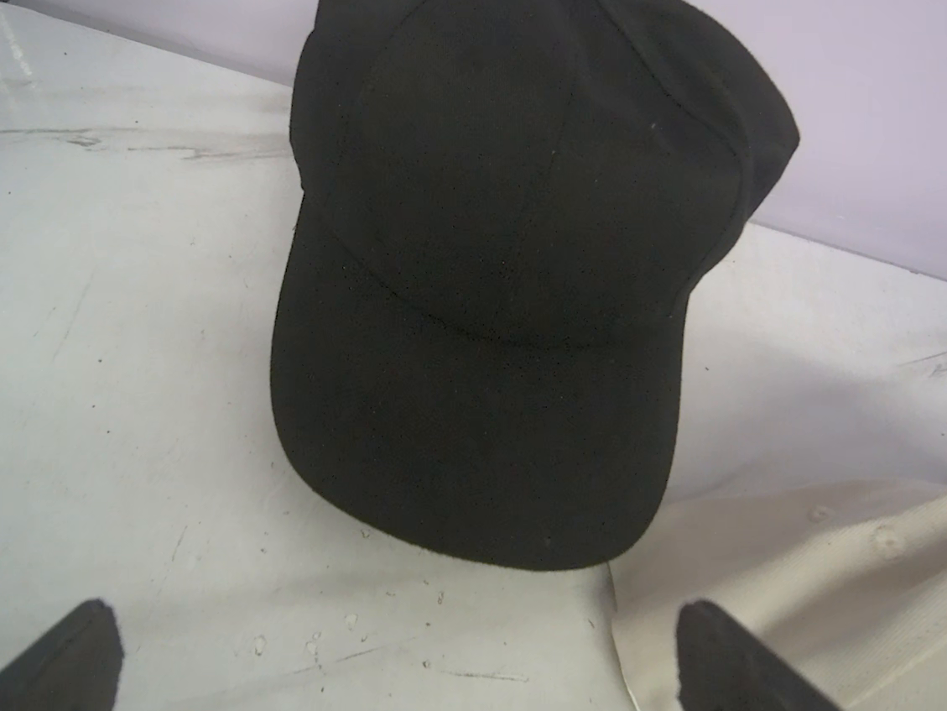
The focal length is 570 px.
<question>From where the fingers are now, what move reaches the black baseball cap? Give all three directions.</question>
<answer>right by 0.038 m / up by 0.014 m / forward by 0.129 m</answer>
